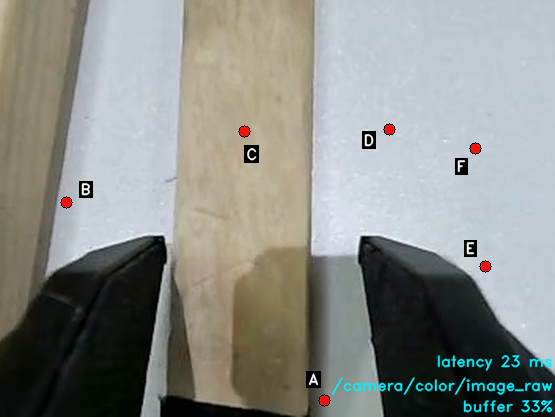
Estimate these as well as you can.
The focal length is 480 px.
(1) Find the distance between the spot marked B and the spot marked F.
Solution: approx. 0.097 meters
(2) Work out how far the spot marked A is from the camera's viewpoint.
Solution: approx. 0.104 meters
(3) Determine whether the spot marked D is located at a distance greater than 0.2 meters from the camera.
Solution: nope
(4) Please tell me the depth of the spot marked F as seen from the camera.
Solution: approx. 0.111 meters
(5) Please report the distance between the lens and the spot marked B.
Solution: approx. 0.113 meters
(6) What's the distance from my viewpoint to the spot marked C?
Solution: approx. 0.099 meters
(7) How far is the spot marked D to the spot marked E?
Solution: approx. 0.038 meters
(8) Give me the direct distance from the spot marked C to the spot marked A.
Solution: approx. 0.061 meters
